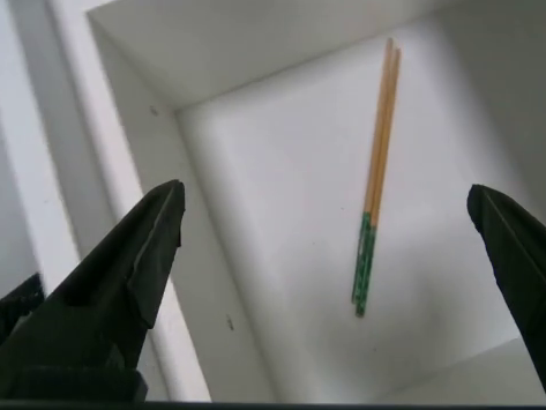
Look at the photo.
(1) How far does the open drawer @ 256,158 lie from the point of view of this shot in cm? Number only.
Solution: 33.5
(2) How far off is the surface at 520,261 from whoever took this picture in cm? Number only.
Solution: 8.9
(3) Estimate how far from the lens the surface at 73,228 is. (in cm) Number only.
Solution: 16.2
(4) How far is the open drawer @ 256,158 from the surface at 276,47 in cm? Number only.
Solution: 9.4
